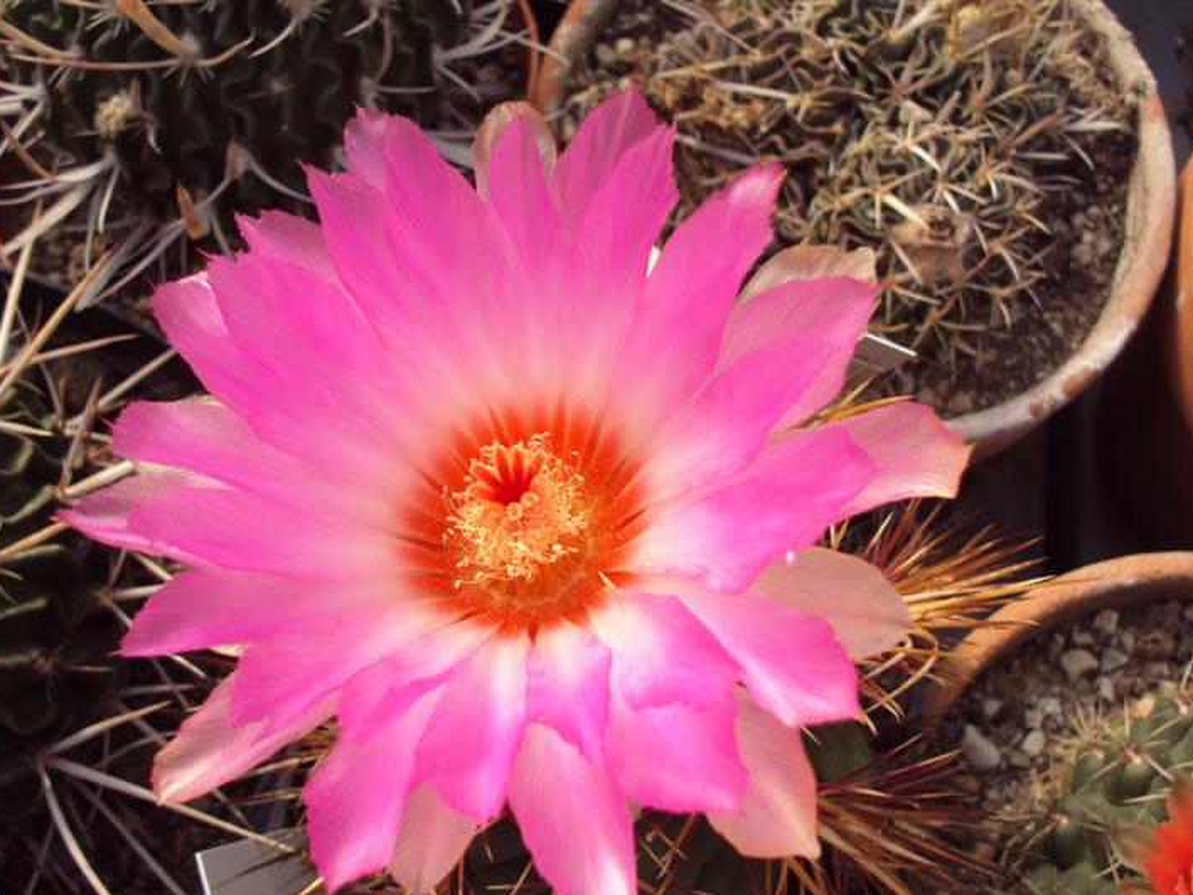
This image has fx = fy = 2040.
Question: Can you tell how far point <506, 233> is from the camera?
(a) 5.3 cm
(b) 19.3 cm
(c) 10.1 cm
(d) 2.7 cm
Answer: b

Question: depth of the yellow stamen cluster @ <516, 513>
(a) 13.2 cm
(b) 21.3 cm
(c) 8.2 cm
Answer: b

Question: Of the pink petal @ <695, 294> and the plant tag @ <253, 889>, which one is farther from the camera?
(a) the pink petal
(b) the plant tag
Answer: b

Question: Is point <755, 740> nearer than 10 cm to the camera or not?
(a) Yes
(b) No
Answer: b

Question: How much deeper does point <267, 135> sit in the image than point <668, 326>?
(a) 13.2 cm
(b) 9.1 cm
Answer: b

